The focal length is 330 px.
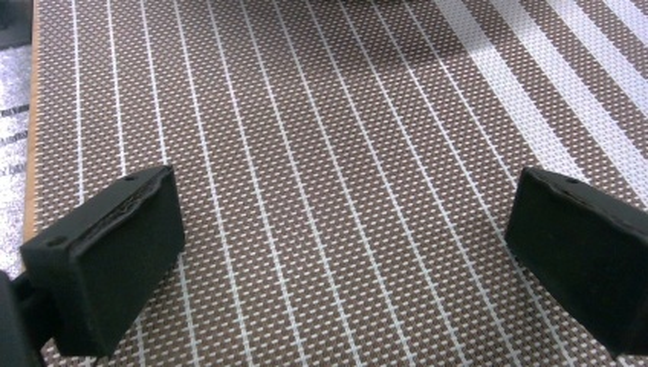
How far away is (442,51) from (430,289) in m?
0.087

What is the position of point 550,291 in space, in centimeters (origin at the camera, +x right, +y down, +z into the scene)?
(5.1, 2.4, 7.4)

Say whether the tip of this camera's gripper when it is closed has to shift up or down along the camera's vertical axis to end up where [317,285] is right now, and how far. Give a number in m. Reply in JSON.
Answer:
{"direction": "down", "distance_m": 0.026}

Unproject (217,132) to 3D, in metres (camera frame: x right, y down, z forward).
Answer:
(-0.035, -0.017, 0.109)

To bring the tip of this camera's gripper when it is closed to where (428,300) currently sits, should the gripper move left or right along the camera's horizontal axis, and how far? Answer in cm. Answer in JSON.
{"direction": "right", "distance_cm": 1.8}

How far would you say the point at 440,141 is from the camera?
4.27 inches

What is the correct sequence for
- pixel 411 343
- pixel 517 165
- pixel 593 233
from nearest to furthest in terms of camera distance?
pixel 593 233 < pixel 411 343 < pixel 517 165

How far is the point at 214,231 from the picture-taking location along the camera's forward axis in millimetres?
96

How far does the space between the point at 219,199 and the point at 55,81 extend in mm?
77

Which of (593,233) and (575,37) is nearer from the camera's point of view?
(593,233)

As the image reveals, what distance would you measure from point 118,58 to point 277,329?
0.110 metres

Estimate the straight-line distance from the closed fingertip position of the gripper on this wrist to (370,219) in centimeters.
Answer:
1.7

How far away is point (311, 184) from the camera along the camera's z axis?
0.102 meters

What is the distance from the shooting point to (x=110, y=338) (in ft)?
0.193

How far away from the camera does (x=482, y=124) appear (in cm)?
11.1

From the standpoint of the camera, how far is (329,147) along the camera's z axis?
10.7 cm

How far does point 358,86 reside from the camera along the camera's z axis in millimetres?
117

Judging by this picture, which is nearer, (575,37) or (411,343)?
(411,343)

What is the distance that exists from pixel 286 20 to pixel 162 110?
59 millimetres

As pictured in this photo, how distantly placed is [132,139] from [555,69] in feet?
0.496

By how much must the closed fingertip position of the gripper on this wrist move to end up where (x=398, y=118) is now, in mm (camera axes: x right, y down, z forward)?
(15, -24, 0)

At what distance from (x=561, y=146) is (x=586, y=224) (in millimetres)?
56

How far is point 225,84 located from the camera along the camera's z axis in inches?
4.59

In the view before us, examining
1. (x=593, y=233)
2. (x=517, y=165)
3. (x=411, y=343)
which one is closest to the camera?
(x=593, y=233)

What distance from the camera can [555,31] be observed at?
13.0cm

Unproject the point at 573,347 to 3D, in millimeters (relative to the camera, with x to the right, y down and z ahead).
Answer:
(64, 42, 85)

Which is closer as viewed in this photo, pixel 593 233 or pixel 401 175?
pixel 593 233
